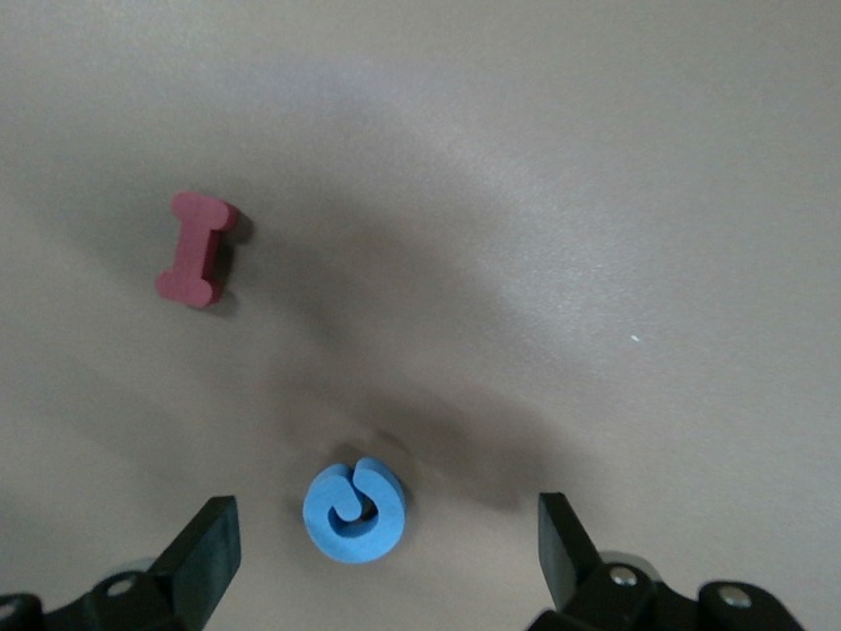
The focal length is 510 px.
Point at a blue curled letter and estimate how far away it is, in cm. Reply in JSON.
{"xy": [348, 538], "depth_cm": 15.2}
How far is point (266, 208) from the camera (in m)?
0.15
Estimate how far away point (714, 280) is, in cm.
15.3
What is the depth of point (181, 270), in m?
0.14
